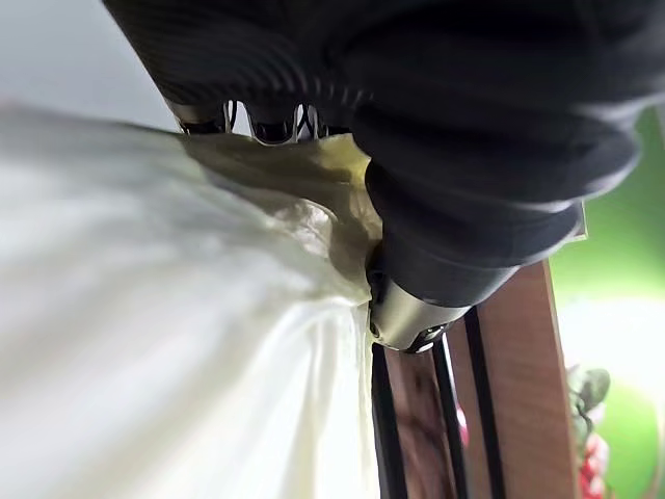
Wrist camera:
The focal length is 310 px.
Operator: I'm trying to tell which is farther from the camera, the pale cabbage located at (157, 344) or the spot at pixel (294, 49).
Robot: The pale cabbage located at (157, 344).
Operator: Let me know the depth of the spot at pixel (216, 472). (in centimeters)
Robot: 8.8 centimeters.
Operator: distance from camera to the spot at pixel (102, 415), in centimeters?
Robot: 8.3 centimeters.
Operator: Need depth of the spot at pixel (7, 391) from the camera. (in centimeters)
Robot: 7.6 centimeters.
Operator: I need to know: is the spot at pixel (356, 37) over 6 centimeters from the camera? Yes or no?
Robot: No.
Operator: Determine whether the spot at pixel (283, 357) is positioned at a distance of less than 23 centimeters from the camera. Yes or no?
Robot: Yes.
